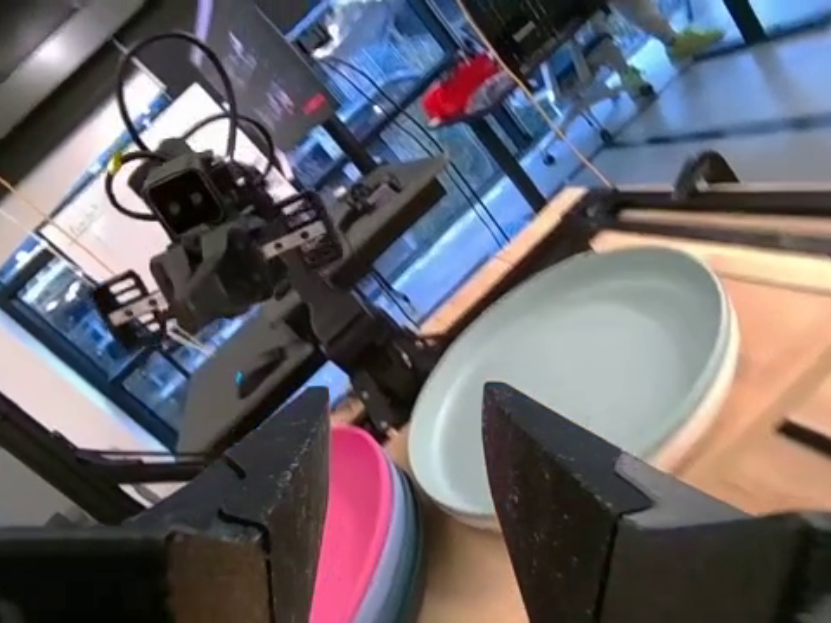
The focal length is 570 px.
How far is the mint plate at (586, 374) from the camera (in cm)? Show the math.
True span ≈ 17.9 cm
Edge pixels: (411, 435), (729, 308)
Span in the image = √((729 - 411)² + (435 - 308)²) = 342 px
Depth = focal length · true span / span in the image = 570 · 17.9 / 342 = 29.8 cm
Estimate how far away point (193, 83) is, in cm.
327.4
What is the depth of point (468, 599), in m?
0.262
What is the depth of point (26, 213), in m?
3.354
